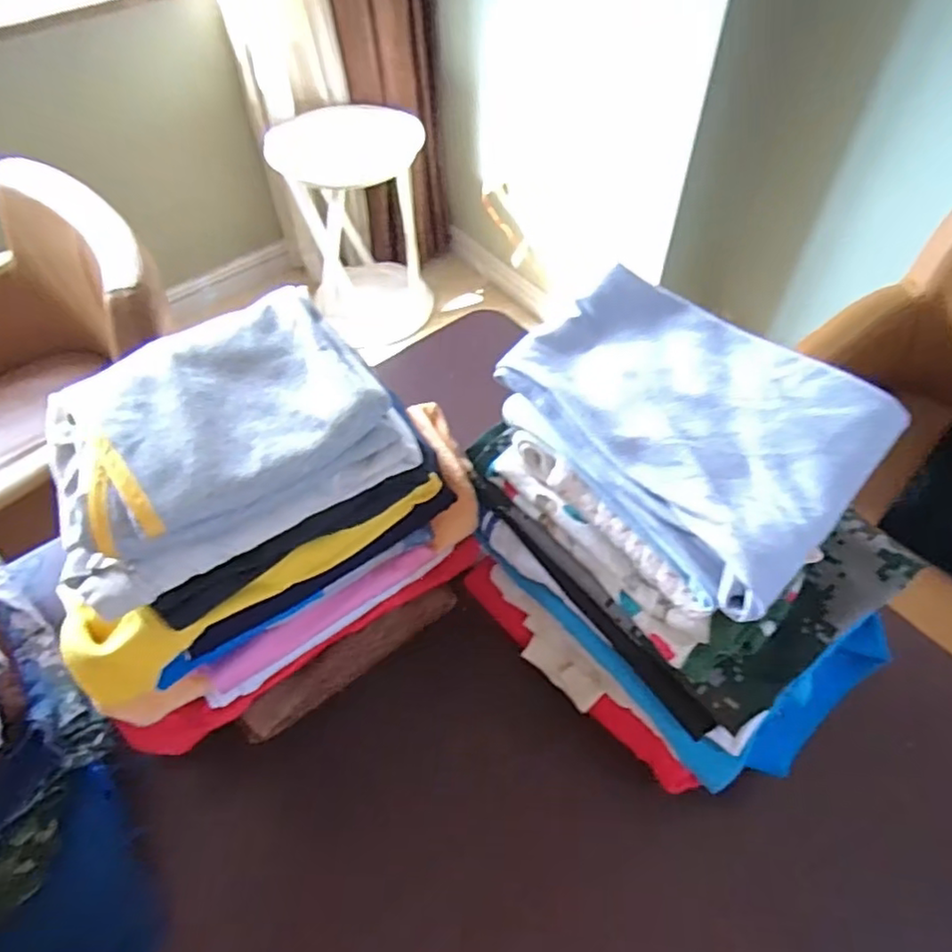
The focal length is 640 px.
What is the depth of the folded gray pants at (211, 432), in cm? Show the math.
Edge pixels: (61, 583), (400, 408)
Actual size ≈ 25.0 cm
Size in pixels = sqrt((400 - 61)^2 + (583 - 408)^2) = 382 px
Distance = focal length * actual size / size in pixels = 640 * 25.0 / 382 = 41.9 cm
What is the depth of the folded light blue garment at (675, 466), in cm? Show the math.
Edge pixels: (535, 329), (812, 554)
Actual size ≈ 24.1 cm
Size in pixels = sqrt((812 - 535)^2 + (554 - 329)^2) = 357 px
Distance = focal length * actual size / size in pixels = 640 * 24.1 / 357 = 43.2 cm
